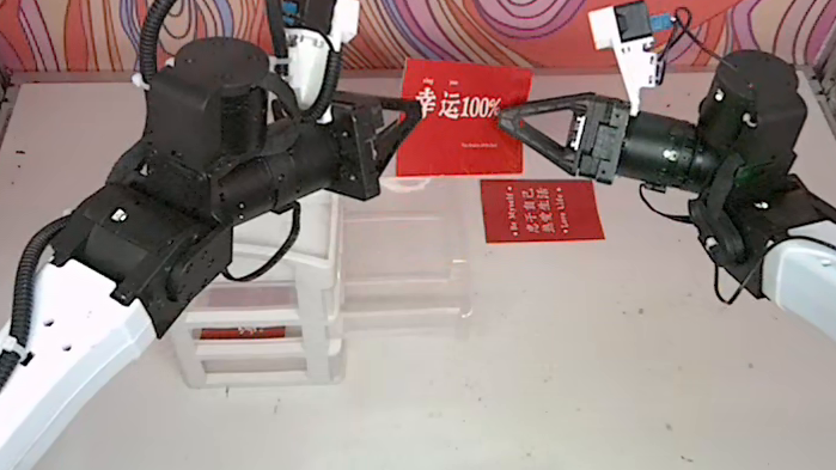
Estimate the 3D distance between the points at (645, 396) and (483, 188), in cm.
31.7
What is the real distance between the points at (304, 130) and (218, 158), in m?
0.09
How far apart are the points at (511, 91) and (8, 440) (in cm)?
48.4
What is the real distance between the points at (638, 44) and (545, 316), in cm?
39.6
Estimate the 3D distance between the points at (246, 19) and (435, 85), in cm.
57.2
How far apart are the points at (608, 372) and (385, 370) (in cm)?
23.9
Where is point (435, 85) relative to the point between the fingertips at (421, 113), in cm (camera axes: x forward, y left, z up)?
0.7, -1.2, 2.2
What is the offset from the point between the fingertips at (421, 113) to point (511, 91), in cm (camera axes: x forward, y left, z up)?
7.6, -8.2, 2.3
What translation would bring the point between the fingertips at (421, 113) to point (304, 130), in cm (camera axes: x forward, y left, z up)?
-8.3, 8.5, -1.7
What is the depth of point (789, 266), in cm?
60.1
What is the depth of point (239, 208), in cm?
56.7
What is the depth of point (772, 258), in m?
0.61
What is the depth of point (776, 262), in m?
0.61
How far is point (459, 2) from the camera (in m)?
1.19
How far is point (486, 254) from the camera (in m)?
1.05
